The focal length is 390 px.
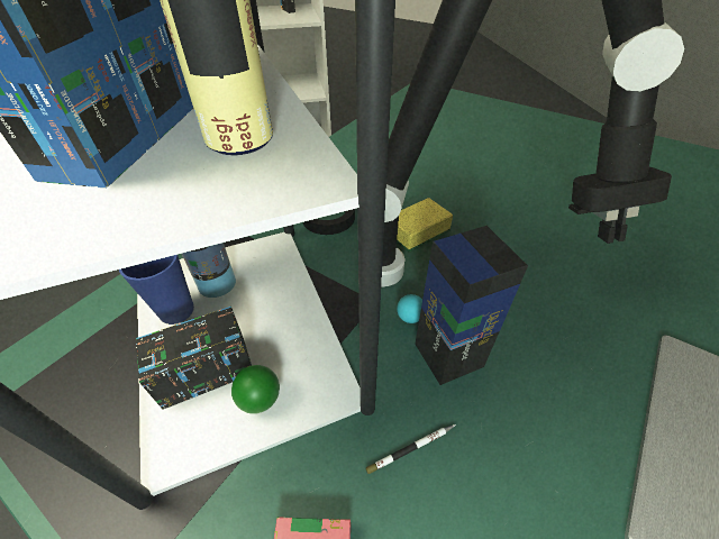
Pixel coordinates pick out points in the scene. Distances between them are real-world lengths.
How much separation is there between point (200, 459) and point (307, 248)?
0.374m

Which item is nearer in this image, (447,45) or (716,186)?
(447,45)

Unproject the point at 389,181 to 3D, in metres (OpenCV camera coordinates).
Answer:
(0.039, -0.115, 0.501)

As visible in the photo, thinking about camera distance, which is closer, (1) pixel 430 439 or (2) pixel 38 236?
(2) pixel 38 236

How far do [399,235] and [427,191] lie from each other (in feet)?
0.606

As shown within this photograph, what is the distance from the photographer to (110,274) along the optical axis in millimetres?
1672

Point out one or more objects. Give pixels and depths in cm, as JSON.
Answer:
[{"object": "pen", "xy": [408, 449], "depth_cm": 44.6}, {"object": "cup", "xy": [162, 288], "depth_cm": 50.9}, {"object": "sponge", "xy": [422, 224], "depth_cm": 68.2}, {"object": "ball", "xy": [255, 389], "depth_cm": 44.1}]

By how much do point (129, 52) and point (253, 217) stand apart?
154mm

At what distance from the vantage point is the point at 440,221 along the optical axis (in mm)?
690

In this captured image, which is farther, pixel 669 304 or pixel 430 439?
pixel 669 304

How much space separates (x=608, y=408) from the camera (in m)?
0.487

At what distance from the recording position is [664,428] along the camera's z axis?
457 millimetres

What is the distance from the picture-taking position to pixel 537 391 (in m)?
0.503

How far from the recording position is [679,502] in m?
0.403

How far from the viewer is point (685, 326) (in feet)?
1.882

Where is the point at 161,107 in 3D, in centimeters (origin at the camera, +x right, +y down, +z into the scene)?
(-15.8, -12.9, 30.6)

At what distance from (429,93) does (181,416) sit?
47.6 cm

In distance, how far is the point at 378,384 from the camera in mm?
511
